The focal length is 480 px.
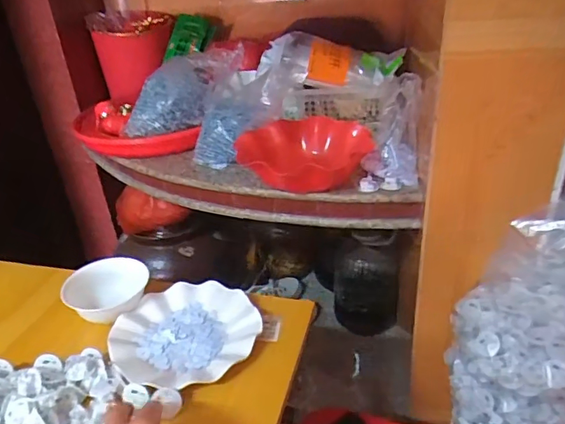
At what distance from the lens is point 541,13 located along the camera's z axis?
54.7 centimetres

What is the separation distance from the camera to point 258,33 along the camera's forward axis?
1.361m

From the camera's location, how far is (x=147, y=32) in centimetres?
119.4

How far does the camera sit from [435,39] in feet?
3.023

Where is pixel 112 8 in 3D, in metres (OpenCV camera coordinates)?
(-0.457, -0.546, 1.279)

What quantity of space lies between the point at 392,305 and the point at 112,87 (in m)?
0.916

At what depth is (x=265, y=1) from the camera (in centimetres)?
120.5

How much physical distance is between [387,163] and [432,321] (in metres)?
0.293

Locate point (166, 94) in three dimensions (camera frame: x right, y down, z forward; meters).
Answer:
(-0.229, -0.232, 0.940)

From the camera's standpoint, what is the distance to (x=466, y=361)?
66.7 cm

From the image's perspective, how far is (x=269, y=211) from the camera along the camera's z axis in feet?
2.694

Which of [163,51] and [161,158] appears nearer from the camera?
[161,158]

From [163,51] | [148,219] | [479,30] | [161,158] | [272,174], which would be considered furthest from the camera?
[163,51]

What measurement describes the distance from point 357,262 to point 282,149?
41.4 centimetres

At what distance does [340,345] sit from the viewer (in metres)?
1.206

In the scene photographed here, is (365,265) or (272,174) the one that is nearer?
(272,174)

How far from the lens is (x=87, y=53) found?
1.182 metres

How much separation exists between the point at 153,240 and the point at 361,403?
61.3 centimetres

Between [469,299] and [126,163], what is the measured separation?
68.8 centimetres

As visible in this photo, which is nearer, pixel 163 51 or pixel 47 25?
pixel 47 25

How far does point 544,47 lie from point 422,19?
351 mm

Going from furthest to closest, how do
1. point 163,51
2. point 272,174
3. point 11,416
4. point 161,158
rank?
point 163,51 → point 161,158 → point 272,174 → point 11,416

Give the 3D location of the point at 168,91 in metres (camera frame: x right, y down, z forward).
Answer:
(-0.223, -0.237, 0.935)
